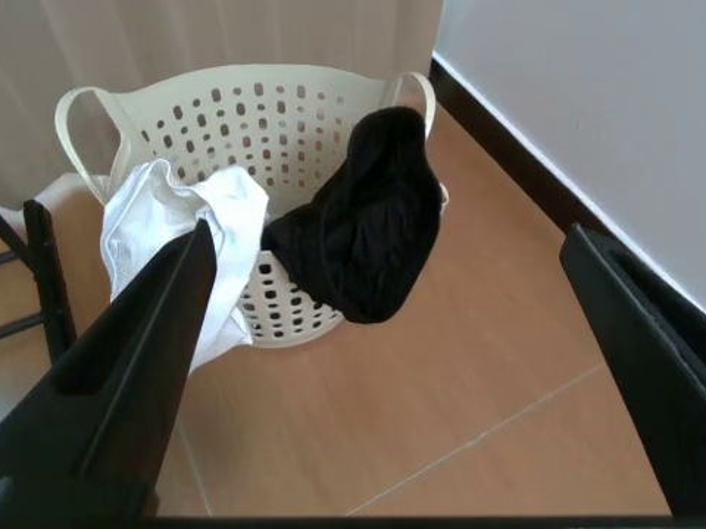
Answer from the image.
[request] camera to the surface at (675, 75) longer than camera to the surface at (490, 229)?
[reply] no
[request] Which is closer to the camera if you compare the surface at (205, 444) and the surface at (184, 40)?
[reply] the surface at (205, 444)
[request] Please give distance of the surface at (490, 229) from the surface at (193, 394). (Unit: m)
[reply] 0.642 metres
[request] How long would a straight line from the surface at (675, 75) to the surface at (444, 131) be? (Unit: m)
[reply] 0.521 metres
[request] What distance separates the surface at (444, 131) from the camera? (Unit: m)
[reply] 1.145 metres
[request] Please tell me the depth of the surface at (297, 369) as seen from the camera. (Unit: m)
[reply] 0.787 metres
